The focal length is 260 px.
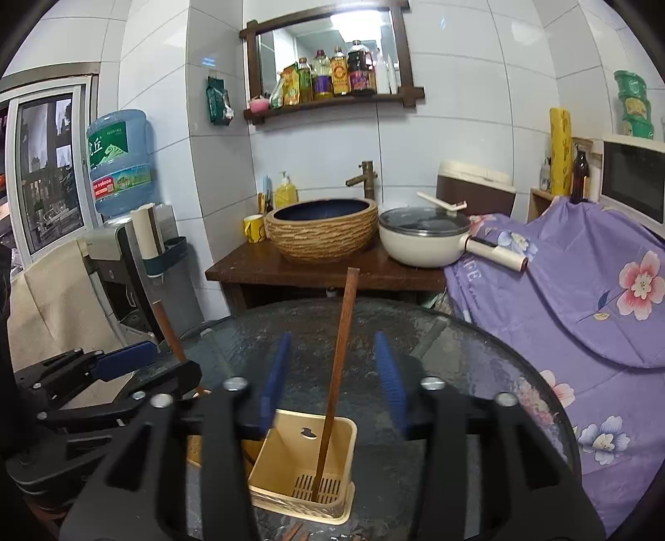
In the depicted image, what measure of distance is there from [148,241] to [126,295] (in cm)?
31.6

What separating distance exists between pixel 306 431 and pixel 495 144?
1160 millimetres

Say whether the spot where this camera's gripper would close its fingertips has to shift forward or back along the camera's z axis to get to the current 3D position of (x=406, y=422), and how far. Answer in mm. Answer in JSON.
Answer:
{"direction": "back", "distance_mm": 61}

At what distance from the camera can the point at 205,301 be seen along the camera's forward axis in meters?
1.013

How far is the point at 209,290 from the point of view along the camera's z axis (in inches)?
38.36

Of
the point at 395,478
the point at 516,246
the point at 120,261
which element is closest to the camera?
the point at 395,478

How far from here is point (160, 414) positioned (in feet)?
0.195

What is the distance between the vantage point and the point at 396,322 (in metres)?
0.513

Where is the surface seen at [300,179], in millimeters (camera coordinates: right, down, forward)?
(-144, -401, 1104)

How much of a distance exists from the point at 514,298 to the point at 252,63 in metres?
1.371

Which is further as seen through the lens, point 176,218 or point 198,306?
point 198,306

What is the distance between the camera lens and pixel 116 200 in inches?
25.17

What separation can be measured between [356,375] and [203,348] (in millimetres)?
322

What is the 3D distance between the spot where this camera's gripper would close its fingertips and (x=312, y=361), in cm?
33.4

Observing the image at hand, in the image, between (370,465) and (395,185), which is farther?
(395,185)

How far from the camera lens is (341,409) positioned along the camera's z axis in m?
0.334

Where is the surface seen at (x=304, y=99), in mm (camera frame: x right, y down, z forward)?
(-112, -680, 866)

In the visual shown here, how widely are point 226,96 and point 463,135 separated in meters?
0.967

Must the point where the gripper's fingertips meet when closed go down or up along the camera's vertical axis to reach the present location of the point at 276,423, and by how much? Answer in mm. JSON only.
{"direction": "down", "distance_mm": 93}

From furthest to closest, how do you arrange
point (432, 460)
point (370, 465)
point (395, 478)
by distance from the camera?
point (370, 465), point (395, 478), point (432, 460)

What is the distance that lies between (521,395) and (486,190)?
66.3 cm

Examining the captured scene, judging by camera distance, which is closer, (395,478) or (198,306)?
(395,478)

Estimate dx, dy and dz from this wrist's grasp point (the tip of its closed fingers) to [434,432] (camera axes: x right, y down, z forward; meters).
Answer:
(0.029, 0.011, -0.070)

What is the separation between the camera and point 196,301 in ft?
3.338

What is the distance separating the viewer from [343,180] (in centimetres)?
106.3

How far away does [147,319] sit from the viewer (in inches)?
29.57

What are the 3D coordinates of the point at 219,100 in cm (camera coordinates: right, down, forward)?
(-42.8, -63.6, 74.9)
